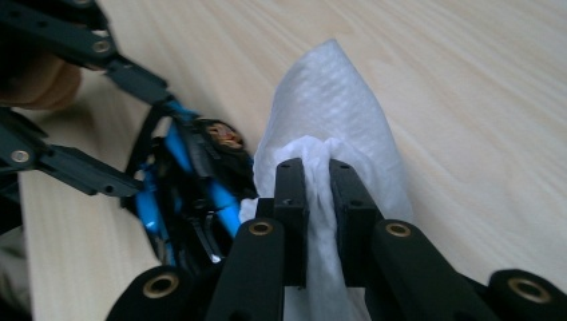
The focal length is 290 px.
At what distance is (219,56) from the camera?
223mm

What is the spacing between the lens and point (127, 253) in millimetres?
165

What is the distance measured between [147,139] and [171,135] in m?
0.015

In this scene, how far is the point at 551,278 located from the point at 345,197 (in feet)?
0.367

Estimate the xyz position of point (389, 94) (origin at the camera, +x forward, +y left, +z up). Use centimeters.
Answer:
(17.6, -6.5, 4.0)

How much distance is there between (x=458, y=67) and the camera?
174 mm

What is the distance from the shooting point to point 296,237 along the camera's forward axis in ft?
0.238

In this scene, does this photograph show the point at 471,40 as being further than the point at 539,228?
Yes

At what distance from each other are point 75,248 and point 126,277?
0.043m

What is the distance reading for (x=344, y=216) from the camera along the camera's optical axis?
2.82 inches

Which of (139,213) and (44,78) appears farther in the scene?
(44,78)

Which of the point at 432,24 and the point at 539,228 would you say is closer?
the point at 539,228

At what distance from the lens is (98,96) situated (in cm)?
23.2

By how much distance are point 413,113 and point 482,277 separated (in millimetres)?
89

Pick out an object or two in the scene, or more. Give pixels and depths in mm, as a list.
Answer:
- white wet wipe (334, 114): 95 mm

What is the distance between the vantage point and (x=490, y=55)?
0.567 feet

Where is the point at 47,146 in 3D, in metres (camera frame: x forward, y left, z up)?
(0.123, 0.100, 0.006)

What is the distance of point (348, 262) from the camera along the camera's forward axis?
7.4 centimetres
